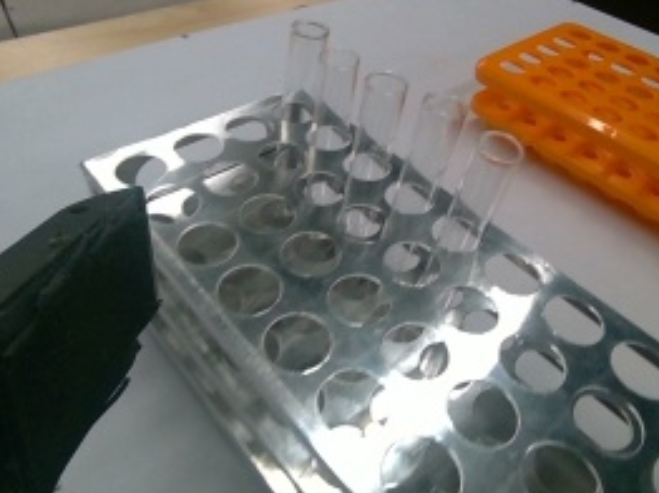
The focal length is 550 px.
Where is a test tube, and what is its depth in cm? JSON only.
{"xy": [441, 114], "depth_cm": 17.9}
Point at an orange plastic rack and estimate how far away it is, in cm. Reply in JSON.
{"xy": [645, 127], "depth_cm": 31.0}
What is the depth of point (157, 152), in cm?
20.7
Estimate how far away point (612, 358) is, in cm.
15.7
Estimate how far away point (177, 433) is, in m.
0.20
